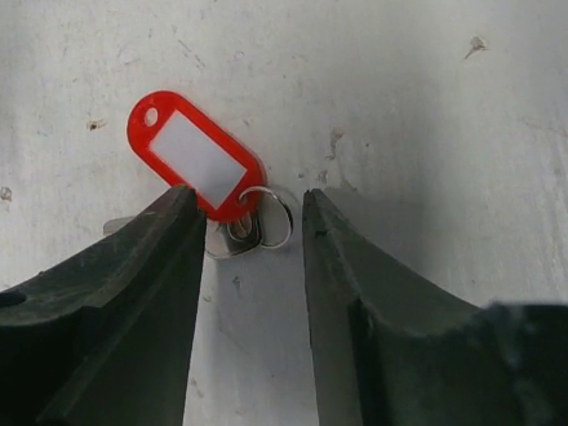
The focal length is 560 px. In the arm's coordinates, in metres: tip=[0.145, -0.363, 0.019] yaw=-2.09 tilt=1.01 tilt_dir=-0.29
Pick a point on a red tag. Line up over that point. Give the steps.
Red tag: at (189, 150)
Where the gripper would land: (259, 197)
Gap right in the picture: about -0.023 m
Gap up in the picture: about 0.014 m
Picture right, in the arm's axes = (cos(yaw), sin(yaw)) = (cos(-2.09), sin(-2.09)) = (-0.496, -0.868)
Picture up, in the arm's axes = (-sin(yaw), cos(yaw)) = (0.868, -0.496)
Move = gap right * picture right + gap up * picture up = -0.023 * (-0.496, -0.868) + 0.014 * (0.868, -0.496) = (0.024, 0.013) m
New position = tip + move = (0.145, -0.363) + (0.024, 0.013) = (0.169, -0.350) m
Length of the move = sqrt(0.024^2 + 0.013^2) = 0.027 m
Lined up before moving (within 0.02 m)? 0.027 >= 0.02, so no
